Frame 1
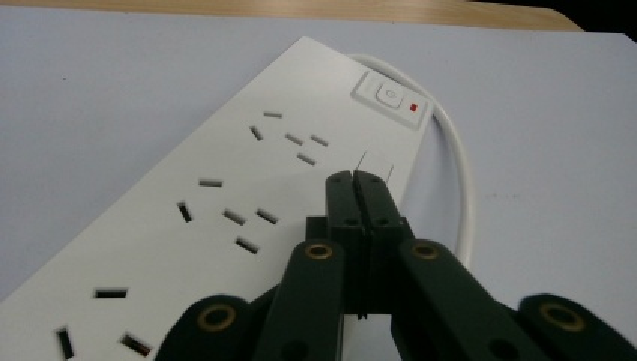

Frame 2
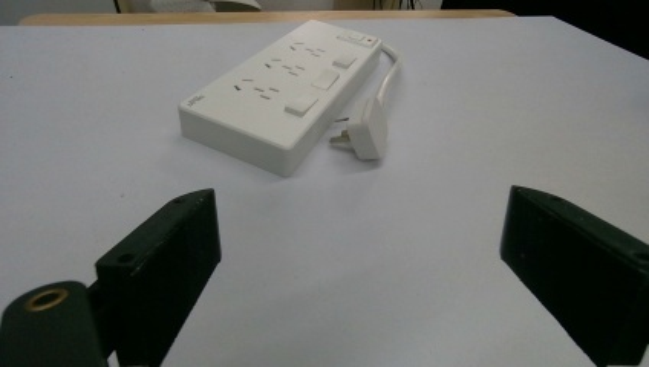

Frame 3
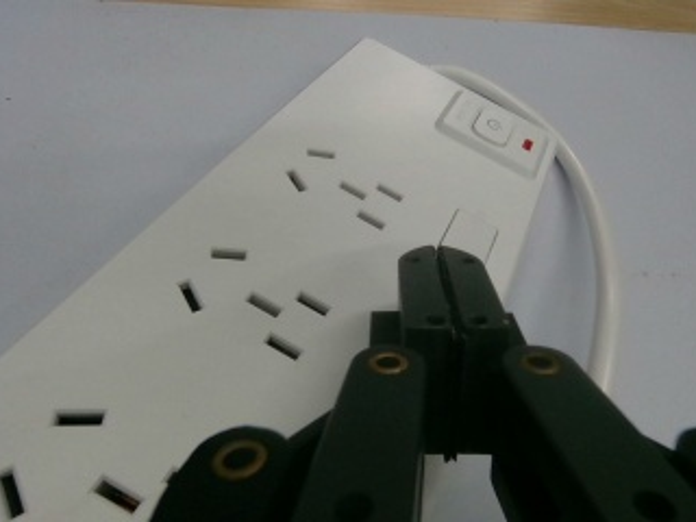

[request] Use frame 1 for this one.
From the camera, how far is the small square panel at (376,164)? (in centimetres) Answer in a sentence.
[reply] The small square panel at (376,164) sits about 14.1 centimetres away.
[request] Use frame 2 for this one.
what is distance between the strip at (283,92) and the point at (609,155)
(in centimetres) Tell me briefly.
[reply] Around 29.2 centimetres, point to point.
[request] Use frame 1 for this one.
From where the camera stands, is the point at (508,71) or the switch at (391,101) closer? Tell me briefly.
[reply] the switch at (391,101)
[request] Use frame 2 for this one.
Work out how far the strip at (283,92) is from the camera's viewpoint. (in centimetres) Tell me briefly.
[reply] About 24.8 centimetres from the camera.
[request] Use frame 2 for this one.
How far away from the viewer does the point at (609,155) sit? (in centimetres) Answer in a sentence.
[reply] It's about 29.4 centimetres away.
